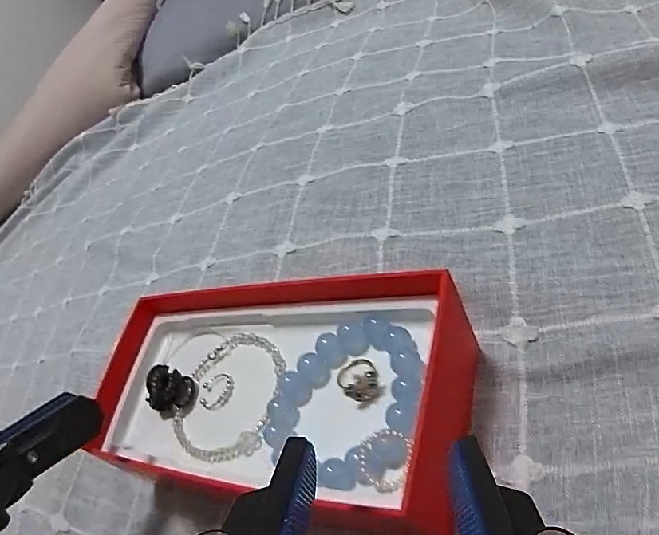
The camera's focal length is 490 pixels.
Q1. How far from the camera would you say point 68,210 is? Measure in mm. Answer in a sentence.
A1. In camera coordinates, point 68,210 has a depth of 642mm.

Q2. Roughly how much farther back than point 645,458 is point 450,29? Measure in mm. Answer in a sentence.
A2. With point 645,458 set to zero depth, point 450,29 sits at 311mm.

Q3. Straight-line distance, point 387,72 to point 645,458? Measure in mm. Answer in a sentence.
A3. The actual distance between point 387,72 and point 645,458 is close to 395mm.

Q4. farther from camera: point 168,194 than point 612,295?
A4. Yes.

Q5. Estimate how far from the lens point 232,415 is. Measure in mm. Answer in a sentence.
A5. The depth of point 232,415 is 210mm.

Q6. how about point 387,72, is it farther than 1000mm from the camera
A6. No.

